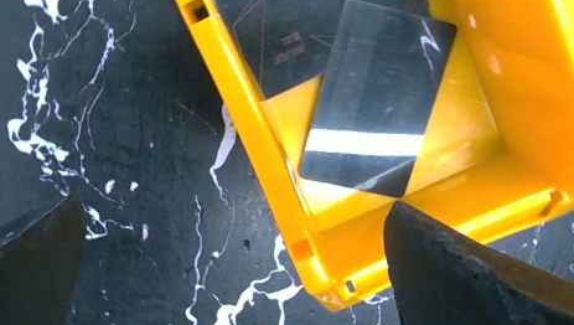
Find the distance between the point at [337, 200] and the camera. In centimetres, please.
approximately 26.4cm

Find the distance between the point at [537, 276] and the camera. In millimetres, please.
approximately 97mm

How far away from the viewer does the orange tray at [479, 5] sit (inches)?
approximately 8.9in

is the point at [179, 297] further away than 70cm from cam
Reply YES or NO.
NO

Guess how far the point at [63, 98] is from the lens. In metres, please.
approximately 0.243m

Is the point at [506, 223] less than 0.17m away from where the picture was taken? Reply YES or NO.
NO

